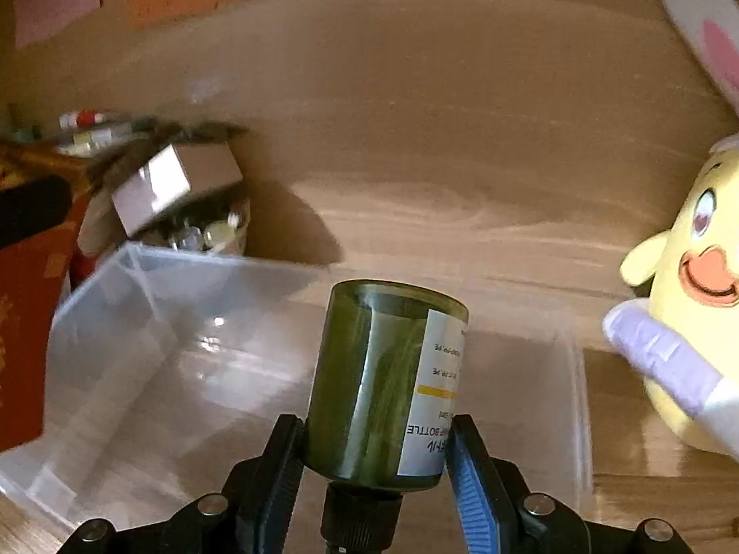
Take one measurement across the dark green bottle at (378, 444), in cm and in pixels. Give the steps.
Physical size ~ 3.6 cm
Endpoints: (306, 431), (444, 456)
Size in the image = sqrt((444 - 306)**2 + (456 - 431)**2) = 140 px
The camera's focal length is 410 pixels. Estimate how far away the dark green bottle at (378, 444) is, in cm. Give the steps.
Depth = focal length * physical size / size in the image = 410 * 3.6 / 140 = 10.5 cm
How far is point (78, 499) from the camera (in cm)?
17.6
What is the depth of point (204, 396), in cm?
23.4
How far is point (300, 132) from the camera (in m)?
0.267
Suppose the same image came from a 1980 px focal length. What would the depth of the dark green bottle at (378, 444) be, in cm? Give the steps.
Depth = focal length * physical size / size in the image = 1980 * 3.6 / 140 = 50.9 cm
